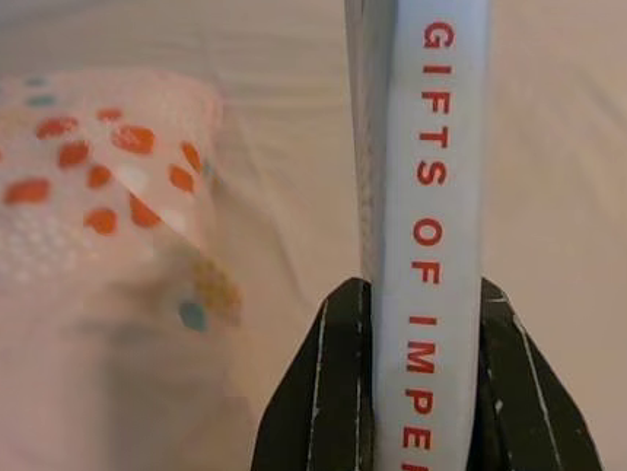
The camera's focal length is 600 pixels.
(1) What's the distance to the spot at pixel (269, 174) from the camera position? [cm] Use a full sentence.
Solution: The spot at pixel (269, 174) sits 59.7 cm from the camera.
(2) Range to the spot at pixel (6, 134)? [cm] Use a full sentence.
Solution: The camera sees the spot at pixel (6, 134) at a depth of 47.0 cm.
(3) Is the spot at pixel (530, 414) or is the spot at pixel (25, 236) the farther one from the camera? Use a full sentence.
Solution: Between the spot at pixel (25, 236) and the spot at pixel (530, 414), the one that lies farther from the camera is the spot at pixel (25, 236).
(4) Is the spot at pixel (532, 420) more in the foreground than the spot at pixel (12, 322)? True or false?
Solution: True.
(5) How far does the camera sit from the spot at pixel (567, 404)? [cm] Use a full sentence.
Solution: The spot at pixel (567, 404) has a depth from the camera of 6.7 cm.
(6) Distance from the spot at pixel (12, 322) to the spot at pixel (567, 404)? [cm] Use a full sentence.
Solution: The Euclidean distance from the spot at pixel (567, 404) to the spot at pixel (12, 322) measures 34.6 cm.
